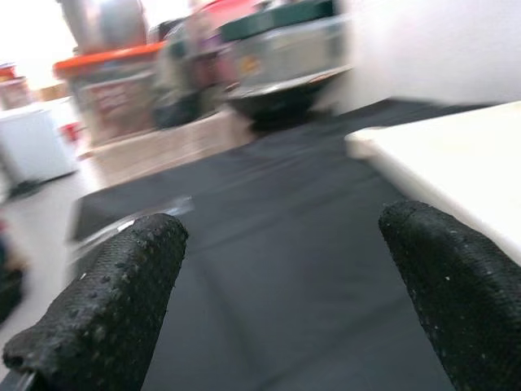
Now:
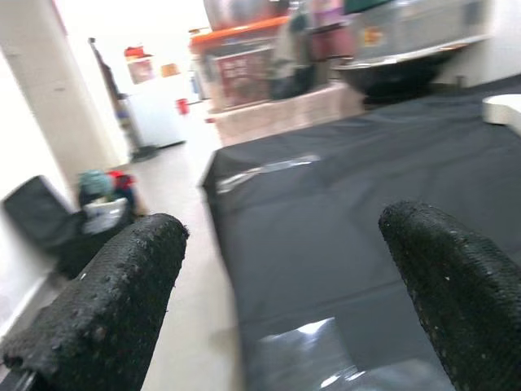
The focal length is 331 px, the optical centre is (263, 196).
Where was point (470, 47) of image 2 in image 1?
[339, 76]
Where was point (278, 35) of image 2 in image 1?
[156, 61]
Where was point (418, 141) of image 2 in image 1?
[292, 176]
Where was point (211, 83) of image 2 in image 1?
[85, 113]
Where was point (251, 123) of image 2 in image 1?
[137, 155]
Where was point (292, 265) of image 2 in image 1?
hidden
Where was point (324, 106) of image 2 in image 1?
[213, 133]
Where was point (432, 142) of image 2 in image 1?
[304, 178]
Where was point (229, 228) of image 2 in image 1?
hidden
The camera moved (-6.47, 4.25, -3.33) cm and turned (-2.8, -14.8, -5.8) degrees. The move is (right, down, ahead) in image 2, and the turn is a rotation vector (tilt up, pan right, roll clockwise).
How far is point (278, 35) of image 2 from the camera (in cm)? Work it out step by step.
In image 1: (156, 61)
Lens distortion: small
With the camera's turn undone = (156, 61) rotated by (2.8, 14.8, 5.8) degrees = (258, 42)
Parallax in x = 258 - 278 = -20 px
Pixels from centre = 258 - 263 = -5 px
Depth = (focal length · move right - pixels from centre · move ahead) / parallax = (331 · (-6.47) - (-5) · (-3.33)) / (-20) = (-2141.57 - 16.65) / (-20) = -2158.22 / (-20) = 107.9 cm
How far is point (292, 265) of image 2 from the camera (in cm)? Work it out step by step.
In image 1: hidden, so can't triangulate
Depth ≈ 31.1 cm
